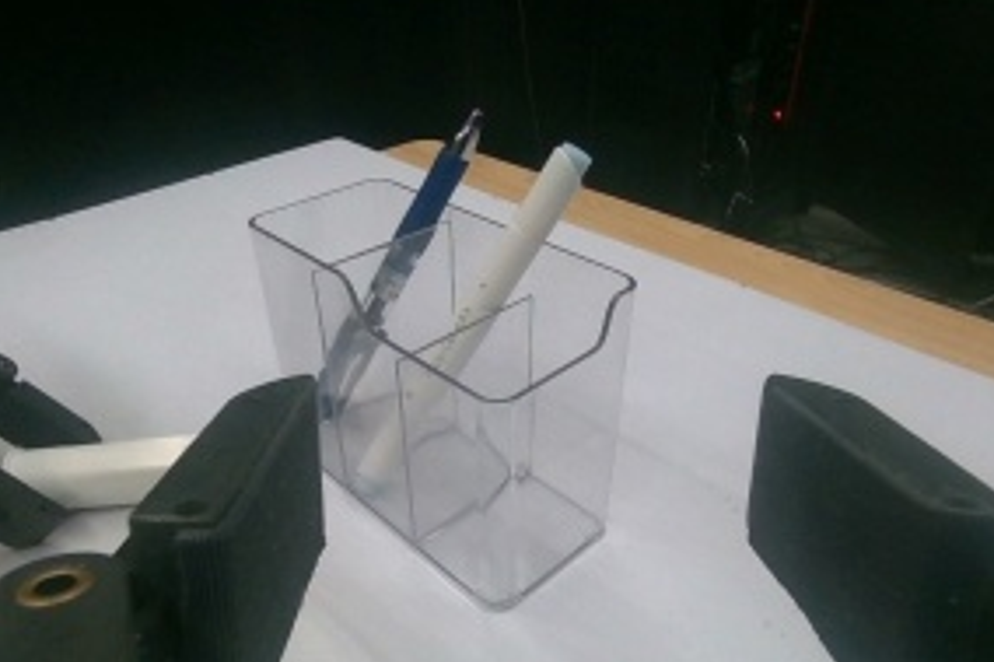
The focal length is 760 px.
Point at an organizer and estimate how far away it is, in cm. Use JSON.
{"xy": [488, 481], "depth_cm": 21.8}
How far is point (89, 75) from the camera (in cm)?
81.6
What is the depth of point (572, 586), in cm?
25.9
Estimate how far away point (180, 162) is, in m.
0.93
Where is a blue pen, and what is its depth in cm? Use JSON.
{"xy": [351, 348], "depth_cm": 24.5}
